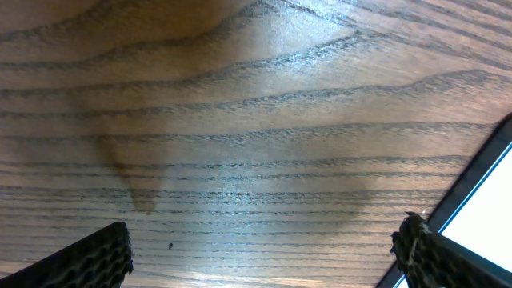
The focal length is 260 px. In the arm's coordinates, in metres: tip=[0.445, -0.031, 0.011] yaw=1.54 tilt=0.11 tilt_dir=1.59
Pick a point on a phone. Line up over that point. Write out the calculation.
Phone: at (470, 218)
Spot straight below the gripper: (249, 205)
Error right in the picture ≈ 0.106 m
Error up in the picture ≈ -0.014 m
Picture right, in the arm's axes = (cos(yaw), sin(yaw)) = (cos(1.54), sin(1.54)) = (0.031, 1.000)
Picture up, in the arm's axes = (-sin(yaw), cos(yaw)) = (-1.000, 0.031)
Move = error right × picture right + error up × picture up = 0.106 × (0.031, 1.000) + (-0.014) × (-1.000, 0.031) = (0.017, 0.106) m
New position = tip + move = (0.445, -0.031) + (0.017, 0.106) = (0.462, 0.075) m
Length of the move = √(0.017² + 0.106²) = 0.107 m
Lined up before the move (within 0.02 m)? 0.107 ≥ 0.02, so no
